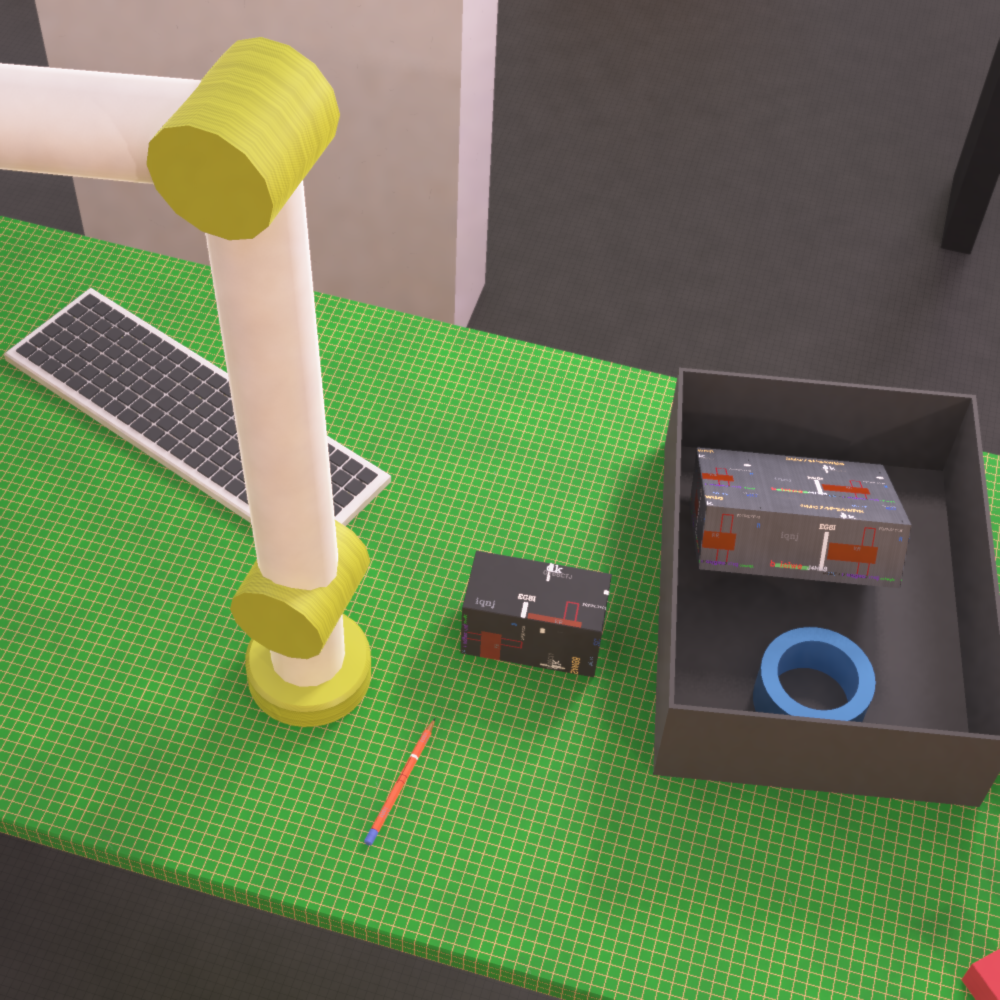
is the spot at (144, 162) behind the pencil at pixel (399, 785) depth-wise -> nope
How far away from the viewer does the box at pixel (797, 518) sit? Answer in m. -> roughly 1.54 meters
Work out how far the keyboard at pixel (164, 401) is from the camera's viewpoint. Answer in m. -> roughly 1.75 meters
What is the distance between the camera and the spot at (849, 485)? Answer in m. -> roughly 1.62 meters
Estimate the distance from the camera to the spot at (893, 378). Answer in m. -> roughly 3.05 meters
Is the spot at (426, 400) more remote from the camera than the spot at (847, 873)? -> yep
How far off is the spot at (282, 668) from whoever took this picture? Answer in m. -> roughly 1.51 meters
